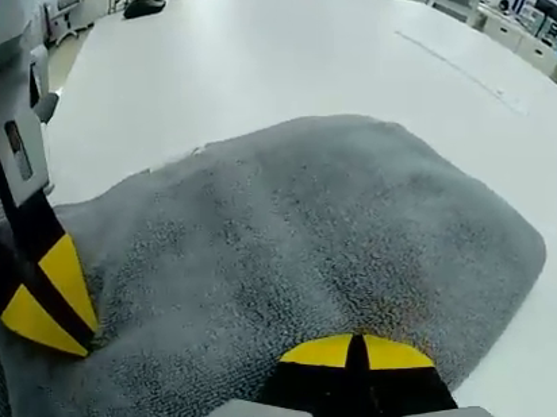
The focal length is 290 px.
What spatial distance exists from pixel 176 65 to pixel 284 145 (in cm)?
20.5

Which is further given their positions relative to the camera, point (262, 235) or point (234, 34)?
point (234, 34)

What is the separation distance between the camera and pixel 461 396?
96 millimetres

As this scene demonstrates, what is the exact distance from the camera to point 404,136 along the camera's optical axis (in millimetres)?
191

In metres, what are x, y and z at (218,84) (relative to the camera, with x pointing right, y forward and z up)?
(-0.064, 0.255, 0.117)

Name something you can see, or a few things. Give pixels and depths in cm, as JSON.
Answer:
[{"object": "white counter", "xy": [312, 46], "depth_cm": 33.1}]

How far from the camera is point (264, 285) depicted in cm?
12.3

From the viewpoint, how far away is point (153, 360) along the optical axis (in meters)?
0.102

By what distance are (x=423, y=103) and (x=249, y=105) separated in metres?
0.183

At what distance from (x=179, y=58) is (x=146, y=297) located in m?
0.285

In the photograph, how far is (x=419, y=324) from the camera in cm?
10.8

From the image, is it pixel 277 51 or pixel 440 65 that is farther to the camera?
pixel 440 65

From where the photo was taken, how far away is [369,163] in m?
0.165

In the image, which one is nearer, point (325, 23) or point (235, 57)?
point (235, 57)

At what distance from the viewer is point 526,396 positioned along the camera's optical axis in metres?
0.086

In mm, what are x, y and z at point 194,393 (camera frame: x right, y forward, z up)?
(-39, 96, -74)

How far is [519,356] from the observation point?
0.336 feet

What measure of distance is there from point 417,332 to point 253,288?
7.5 cm
